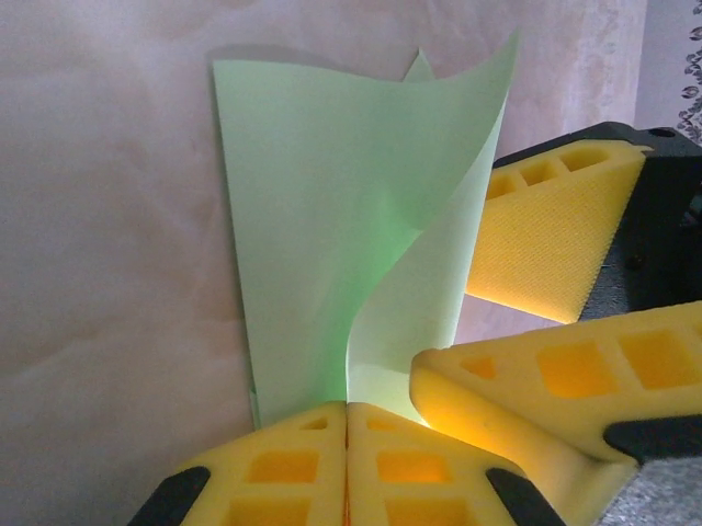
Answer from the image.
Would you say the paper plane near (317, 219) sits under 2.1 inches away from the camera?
No.
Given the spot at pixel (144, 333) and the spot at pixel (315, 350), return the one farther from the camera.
spot at pixel (315, 350)
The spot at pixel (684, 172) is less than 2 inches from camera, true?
No.
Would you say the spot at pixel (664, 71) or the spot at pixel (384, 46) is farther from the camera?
spot at pixel (664, 71)
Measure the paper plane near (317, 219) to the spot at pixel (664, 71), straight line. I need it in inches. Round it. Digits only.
23
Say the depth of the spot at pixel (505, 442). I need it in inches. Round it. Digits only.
3
